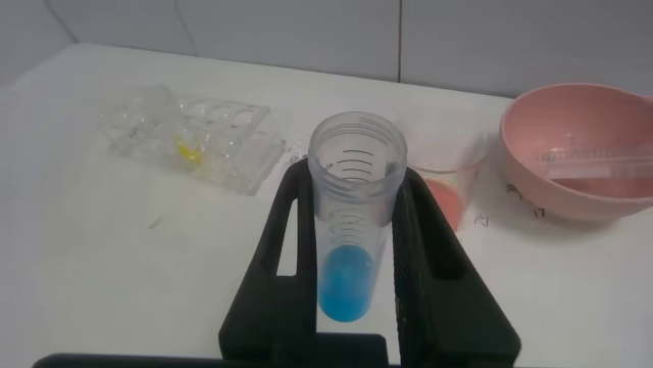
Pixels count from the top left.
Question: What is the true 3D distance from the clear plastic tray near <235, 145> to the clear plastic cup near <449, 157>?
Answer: 25.7 cm.

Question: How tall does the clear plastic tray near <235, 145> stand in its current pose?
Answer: 5.1 cm.

